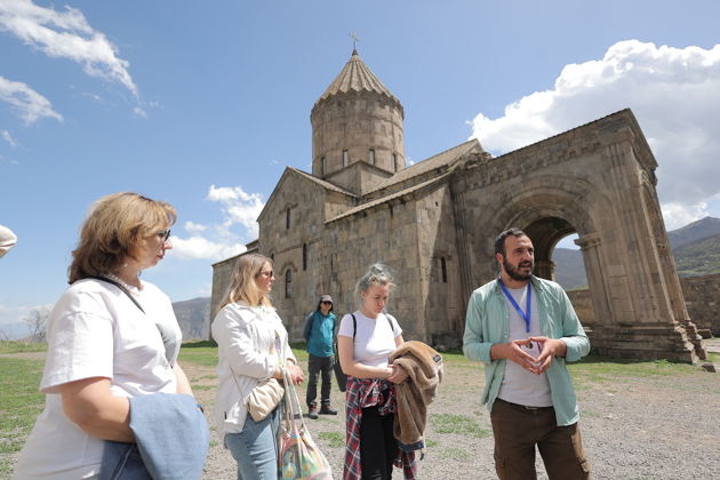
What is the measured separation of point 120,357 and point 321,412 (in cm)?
470

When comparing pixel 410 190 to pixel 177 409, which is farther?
pixel 410 190

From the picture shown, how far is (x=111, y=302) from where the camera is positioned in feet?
4.08

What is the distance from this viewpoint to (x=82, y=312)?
1154 mm

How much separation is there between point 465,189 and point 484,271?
3208mm

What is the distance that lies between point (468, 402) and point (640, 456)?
96.5 inches

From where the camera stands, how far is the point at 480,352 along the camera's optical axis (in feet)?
7.42

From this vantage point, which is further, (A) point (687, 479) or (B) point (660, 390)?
(B) point (660, 390)

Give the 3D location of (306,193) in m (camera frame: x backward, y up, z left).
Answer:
(-16.72, 2.20, 2.52)

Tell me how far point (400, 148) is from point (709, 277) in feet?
57.2

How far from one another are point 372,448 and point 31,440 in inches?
72.2

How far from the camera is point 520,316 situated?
7.60ft

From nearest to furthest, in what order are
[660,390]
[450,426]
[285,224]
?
[450,426], [660,390], [285,224]

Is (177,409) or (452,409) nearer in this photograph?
(177,409)

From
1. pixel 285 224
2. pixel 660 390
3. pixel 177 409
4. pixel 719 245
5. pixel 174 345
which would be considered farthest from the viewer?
pixel 719 245

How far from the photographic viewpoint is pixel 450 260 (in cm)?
1260

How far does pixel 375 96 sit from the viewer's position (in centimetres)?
1998

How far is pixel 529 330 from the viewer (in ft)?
7.48

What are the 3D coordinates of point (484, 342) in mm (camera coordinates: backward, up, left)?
(-2371, -689, -835)

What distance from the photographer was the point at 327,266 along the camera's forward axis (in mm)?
14539

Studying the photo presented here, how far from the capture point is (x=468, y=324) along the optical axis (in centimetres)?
250

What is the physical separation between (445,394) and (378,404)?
425 centimetres

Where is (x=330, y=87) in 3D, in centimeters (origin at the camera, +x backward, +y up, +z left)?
(-2147, 930, 178)
